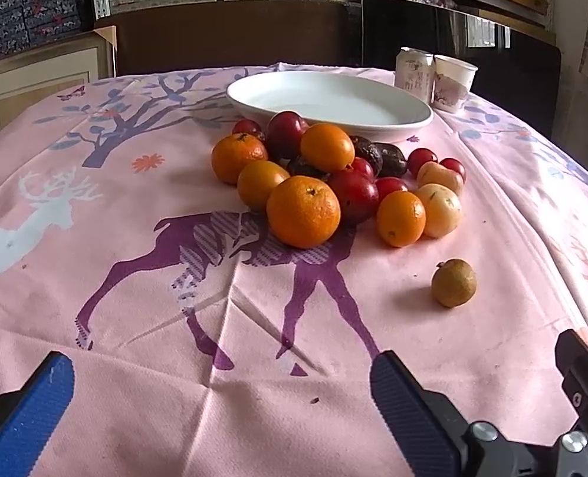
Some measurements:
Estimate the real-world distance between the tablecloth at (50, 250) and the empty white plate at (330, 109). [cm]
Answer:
38.2 cm
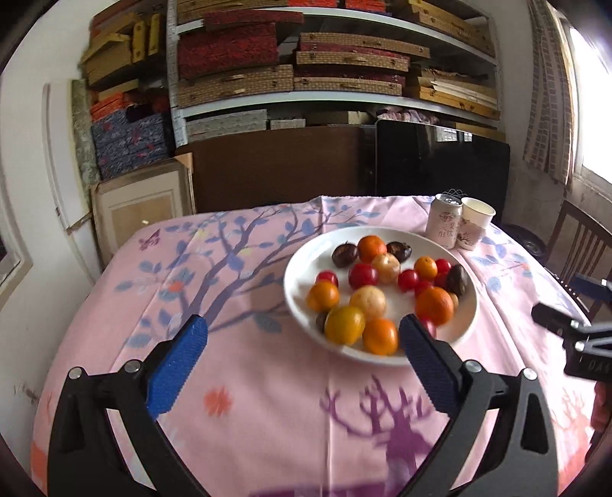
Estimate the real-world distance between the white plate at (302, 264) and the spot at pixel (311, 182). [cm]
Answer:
82.7 cm
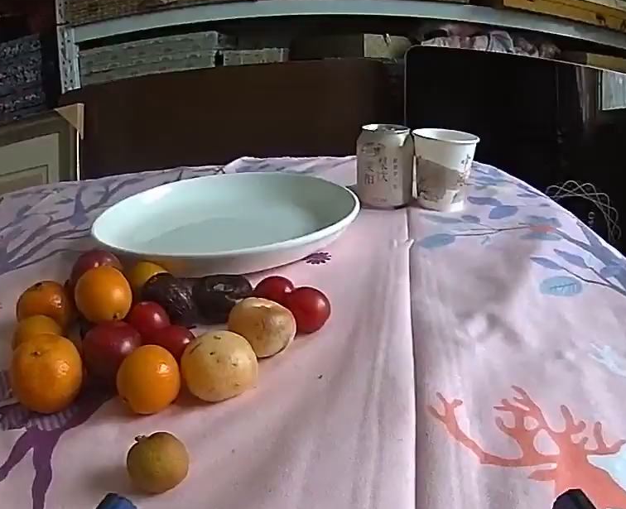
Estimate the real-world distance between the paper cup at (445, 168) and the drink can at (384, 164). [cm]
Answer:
6.6 cm
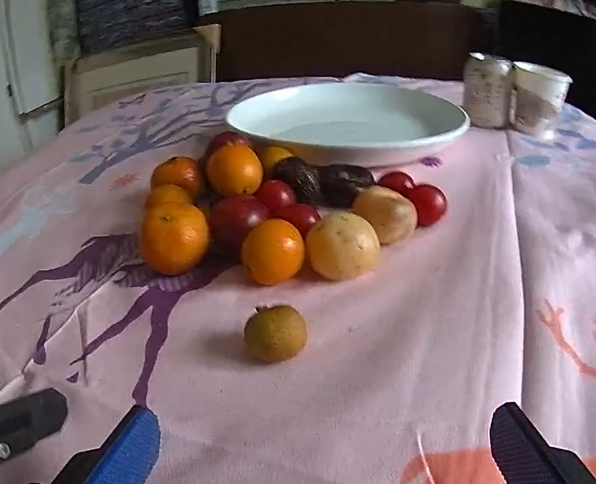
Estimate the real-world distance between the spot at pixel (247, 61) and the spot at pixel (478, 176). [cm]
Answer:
111.8 cm
